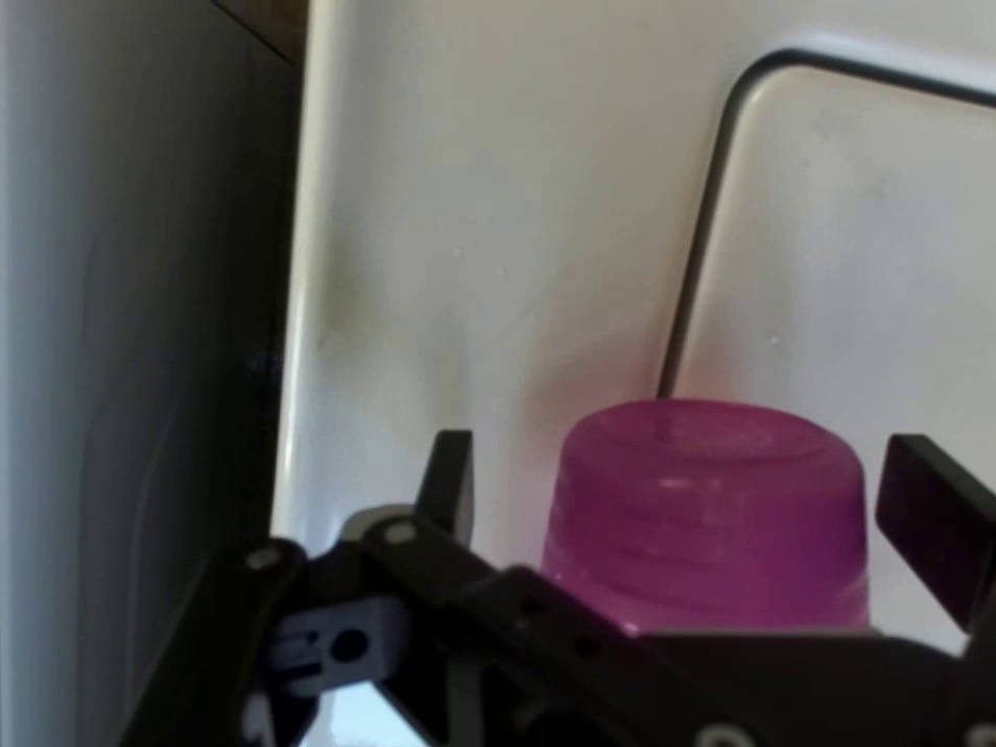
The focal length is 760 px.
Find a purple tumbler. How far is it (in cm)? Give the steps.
Position in the image: (707, 522)
Edges: (550, 517), (864, 512)
Apparent size = √((864 − 550)² + (517 − 512)²) = 314 px
True size ≈ 6.3 cm
Distance = focal length × true size ÷ apparent size = 760 × 6.3 ÷ 314 = 15.2 cm
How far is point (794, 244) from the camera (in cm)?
17.5
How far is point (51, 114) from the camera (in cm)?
18.2
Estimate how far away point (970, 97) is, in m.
0.17
